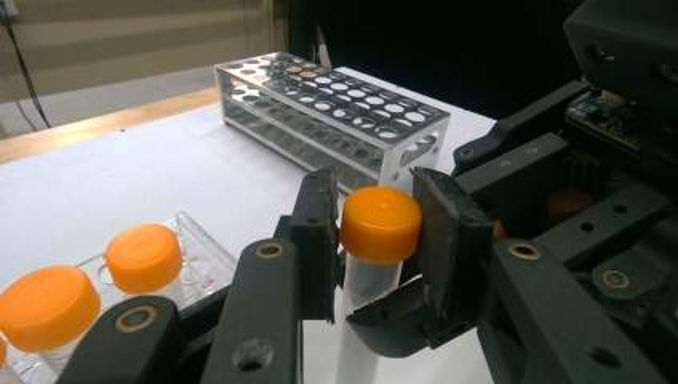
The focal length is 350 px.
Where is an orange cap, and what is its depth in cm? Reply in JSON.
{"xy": [50, 301], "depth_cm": 9.0}
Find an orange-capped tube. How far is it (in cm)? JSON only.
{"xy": [143, 256], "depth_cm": 10.5}
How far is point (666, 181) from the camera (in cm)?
9.6
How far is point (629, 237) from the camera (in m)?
0.090
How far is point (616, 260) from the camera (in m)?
0.084
